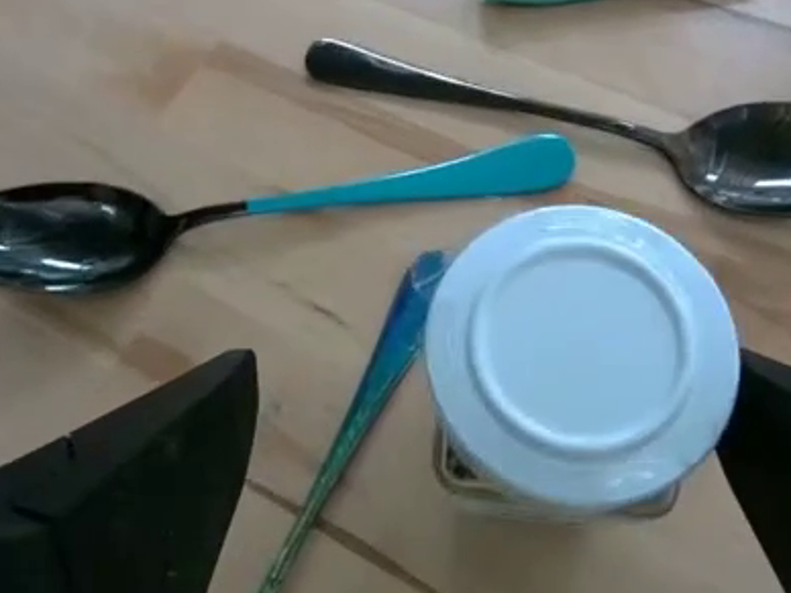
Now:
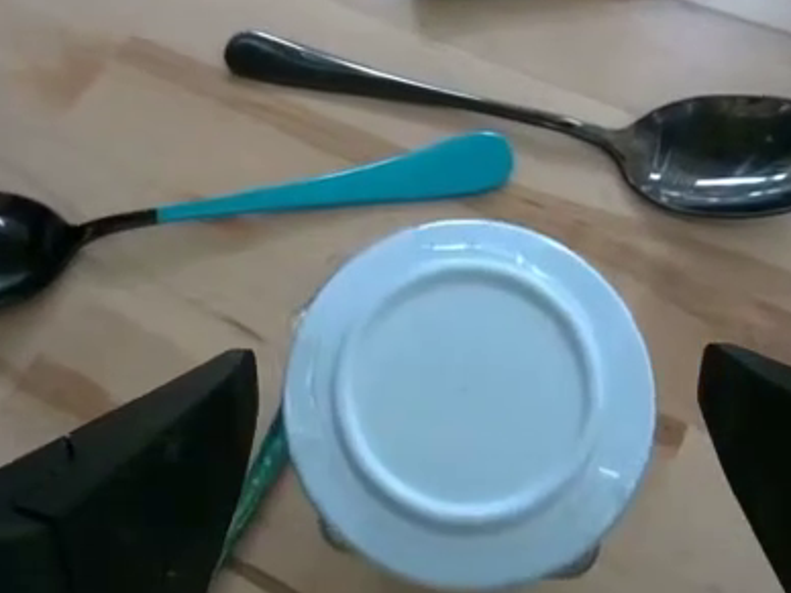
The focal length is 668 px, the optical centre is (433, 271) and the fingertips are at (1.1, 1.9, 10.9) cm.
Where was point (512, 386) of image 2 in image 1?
[619, 345]
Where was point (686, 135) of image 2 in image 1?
[740, 139]
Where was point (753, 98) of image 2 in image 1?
out of view
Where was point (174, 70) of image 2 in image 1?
[259, 75]
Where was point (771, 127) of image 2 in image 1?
out of view
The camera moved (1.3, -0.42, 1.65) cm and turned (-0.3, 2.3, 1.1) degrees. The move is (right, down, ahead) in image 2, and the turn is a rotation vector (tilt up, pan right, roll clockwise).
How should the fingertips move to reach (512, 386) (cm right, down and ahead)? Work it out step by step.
In image 1: (619, 345)
Lens distortion: small
Without the rotation = (619, 345) rotated by (0.3, -2.3, -1.1) degrees = (592, 337)
Parallax in x = 592 - 512 = 80 px
Pixels from centre = 592 - 433 = 159 px
Depth = (focal length * move right - pixels from centre * move ahead) / parallax = (668 * 1.3 - 159 * 1.65) / 80 = (868.4 - 262.35) / 80 = 606.05 / 80 = 7.6 cm
Right of the camera = (x - centre x) * depth / focal length = (512 - 433) * 7.6 / 668 = 0.9 cm
Down from the camera = (y - centre y) * depth / focal length = (386 - 271) * 7.6 / 668 = 1.3 cm
Offset = (right, down, depth) - fingertips = (0.9, 1.3, 7.6) - (1.1, 1.9, 10.9) = (-0.2, -0.6, -3.3) cm
Between the fingers? maybe
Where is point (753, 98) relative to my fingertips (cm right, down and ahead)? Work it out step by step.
In image 1: out of view, so can't triangulate
Estimated depth: about 19.6 cm
Right of the camera = (x - centre x) * depth / focal length = (753 - 433) * 19.6 / 668 = 9.4 cm
Down from the camera = (y - centre y) * depth / focal length = (98 - 271) * 19.6 / 668 = -5.1 cm
Offset = (right, down, depth) - fingertips = (9.4, -5.1, 19.6) - (1.1, 1.9, 10.9) = (8.3, -7.0, 8.7) cm
Between the fingers? no
